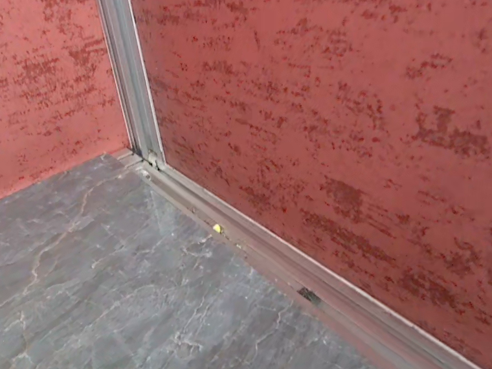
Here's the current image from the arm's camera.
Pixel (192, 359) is 0 centimeters above the floor.
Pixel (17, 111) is 7 centimeters above the floor.
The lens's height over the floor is 23 centimeters.
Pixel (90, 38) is 13 centimeters above the floor.
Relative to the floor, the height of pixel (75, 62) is 10 centimeters.
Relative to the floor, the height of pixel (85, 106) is 5 centimeters.
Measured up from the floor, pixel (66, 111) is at 5 centimeters.
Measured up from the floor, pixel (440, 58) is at 14 centimeters.
